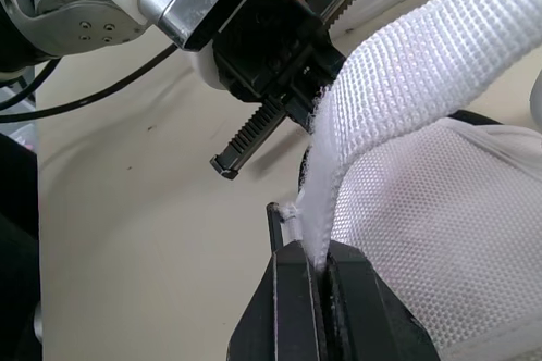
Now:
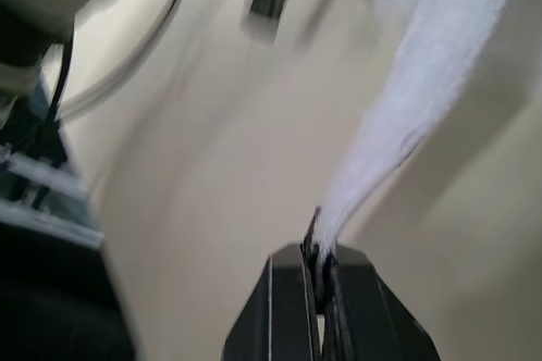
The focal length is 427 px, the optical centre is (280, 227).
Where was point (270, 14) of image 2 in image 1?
[227, 152]
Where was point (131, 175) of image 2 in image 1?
[78, 197]
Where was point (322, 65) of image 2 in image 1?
[240, 231]
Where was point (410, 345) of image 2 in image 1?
on the gripper
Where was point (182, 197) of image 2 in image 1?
[110, 258]
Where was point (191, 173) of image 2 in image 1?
[123, 241]
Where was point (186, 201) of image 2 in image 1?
[111, 264]
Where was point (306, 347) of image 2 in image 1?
on the gripper
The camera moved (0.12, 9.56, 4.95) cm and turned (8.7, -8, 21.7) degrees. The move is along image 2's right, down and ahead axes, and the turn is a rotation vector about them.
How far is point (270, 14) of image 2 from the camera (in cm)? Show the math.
In image 1: (227, 152)
Lens distortion: small
With the camera's turn undone = (227, 152) rotated by (-8.7, 8, -21.7) degrees = (275, 230)
Disparity in y = 230 - 14 = 216 px
Pixels from centre = 230 - 227 = 3 px
Depth = (focal length * move down - pixels from centre * move ahead) / disparity = (427 * 9.56 - 3 * 4.95) / 216 = (4082.12 - 14.85) / 216 = 4067.27 / 216 = 18.8 cm
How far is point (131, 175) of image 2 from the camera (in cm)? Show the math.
In image 1: (78, 197)
Lens distortion: small
With the camera's turn undone = (78, 197) rotated by (-8.7, 8, -21.7) degrees = (158, 323)
Disparity in y = 323 - 175 = 148 px
Pixels from centre = 323 - 227 = 96 px
Depth = (focal length * move down - pixels from centre * move ahead) / disparity = (427 * 9.56 - 96 * 4.95) / 148 = (4082.12 - 475.2) / 148 = 3606.92 / 148 = 24.4 cm
